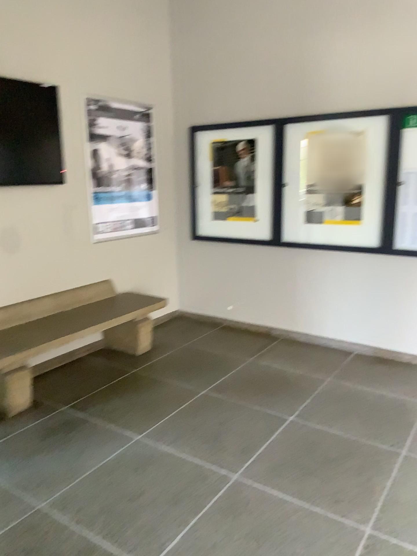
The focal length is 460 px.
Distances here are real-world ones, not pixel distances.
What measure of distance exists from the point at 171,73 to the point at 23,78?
5.66 ft

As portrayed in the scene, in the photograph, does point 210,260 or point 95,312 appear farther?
point 210,260

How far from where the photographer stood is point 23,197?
3.42m

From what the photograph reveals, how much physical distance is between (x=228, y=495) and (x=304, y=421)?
2.71ft

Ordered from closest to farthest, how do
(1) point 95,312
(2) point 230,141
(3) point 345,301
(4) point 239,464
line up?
(4) point 239,464, (1) point 95,312, (3) point 345,301, (2) point 230,141

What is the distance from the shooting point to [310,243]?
13.6ft

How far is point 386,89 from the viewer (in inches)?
141

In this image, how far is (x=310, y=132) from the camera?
156 inches

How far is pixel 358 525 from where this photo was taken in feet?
6.74

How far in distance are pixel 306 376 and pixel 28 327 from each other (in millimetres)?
2060

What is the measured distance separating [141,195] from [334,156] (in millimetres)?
1813

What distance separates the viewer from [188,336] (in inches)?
174

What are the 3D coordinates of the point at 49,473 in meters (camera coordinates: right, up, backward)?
(-0.82, -1.05, -2.43)

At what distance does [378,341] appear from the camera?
393cm

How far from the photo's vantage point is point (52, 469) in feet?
8.07

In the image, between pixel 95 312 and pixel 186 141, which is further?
pixel 186 141

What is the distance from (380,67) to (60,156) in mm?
2569

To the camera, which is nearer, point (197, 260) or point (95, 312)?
point (95, 312)

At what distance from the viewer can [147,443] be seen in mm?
2680

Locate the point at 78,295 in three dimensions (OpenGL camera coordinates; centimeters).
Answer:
(-108, -20, -387)

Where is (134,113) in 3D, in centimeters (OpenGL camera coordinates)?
(-67, 145, -425)

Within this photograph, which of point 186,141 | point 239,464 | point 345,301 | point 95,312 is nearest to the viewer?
point 239,464

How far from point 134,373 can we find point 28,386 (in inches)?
32.0
